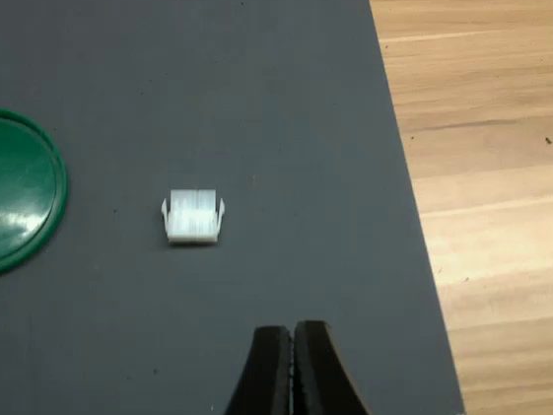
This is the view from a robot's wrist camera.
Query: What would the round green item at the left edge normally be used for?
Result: It looks like a lid, which is normally used to close a container.
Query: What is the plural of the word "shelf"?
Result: The plural of "shelf" is "shelves".
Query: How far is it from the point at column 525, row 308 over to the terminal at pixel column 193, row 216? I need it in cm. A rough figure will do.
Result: 17
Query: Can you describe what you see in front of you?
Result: A dark grey surface fills most of the view, with light wood along the right side. A small white plastic piece with side clips sits on the grey area, and part of a round, shiny green item shows at the left edge. The dark tips of my gripper are at the bottom.
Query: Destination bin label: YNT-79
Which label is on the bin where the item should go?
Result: The item should go in the bin labelled YNT-79.
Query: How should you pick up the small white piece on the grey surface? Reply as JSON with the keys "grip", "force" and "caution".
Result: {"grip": "pinch the main body between the fingertips", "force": "light", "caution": "avoid bending the thin clips on its sides"}
